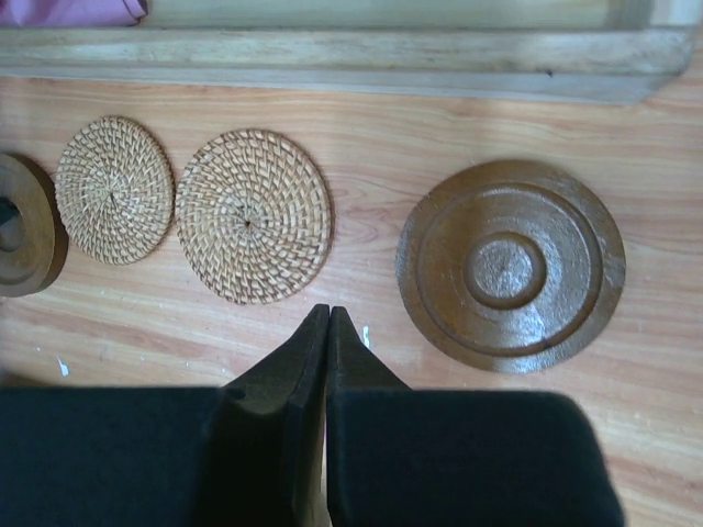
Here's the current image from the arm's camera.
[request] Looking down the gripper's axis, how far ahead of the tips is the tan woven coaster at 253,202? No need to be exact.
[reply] 11 cm.
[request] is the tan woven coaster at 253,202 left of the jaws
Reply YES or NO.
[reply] YES.
